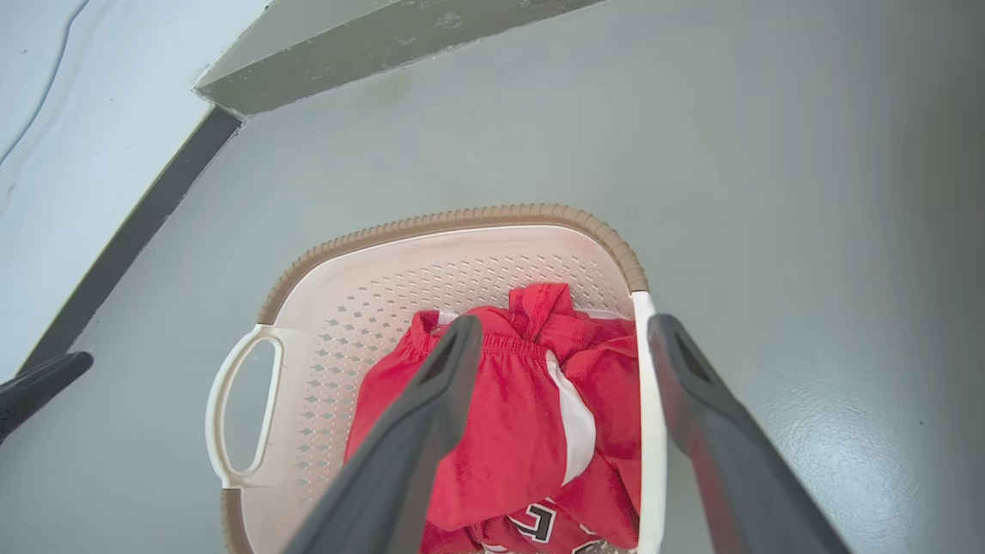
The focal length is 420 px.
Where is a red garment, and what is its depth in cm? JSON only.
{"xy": [555, 412], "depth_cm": 24.7}
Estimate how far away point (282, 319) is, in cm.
27.2
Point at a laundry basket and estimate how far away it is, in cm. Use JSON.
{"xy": [444, 262], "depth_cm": 27.3}
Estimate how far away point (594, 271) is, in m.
0.249
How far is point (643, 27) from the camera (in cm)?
36.9
